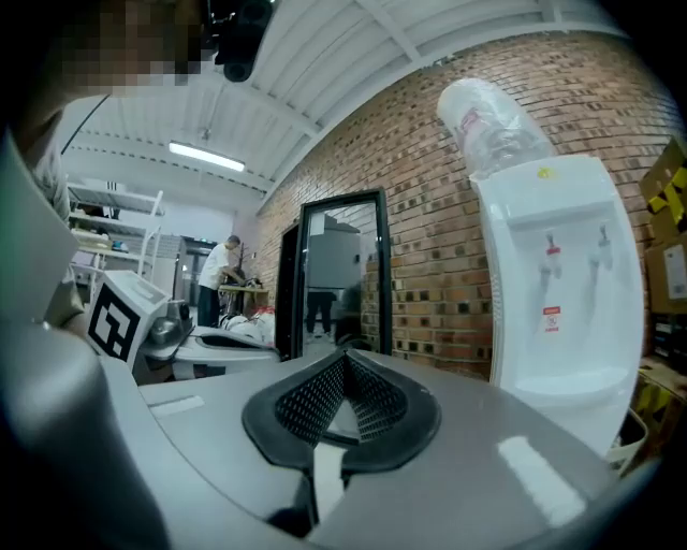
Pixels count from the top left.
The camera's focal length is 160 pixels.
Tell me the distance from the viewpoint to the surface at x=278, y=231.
222.6 cm

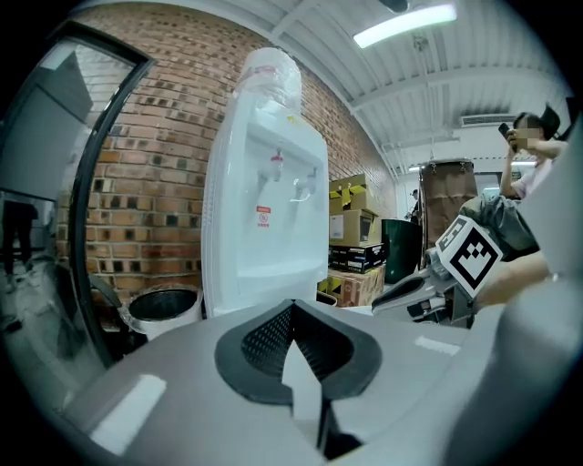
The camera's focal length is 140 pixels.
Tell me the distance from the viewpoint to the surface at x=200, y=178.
50.8 cm

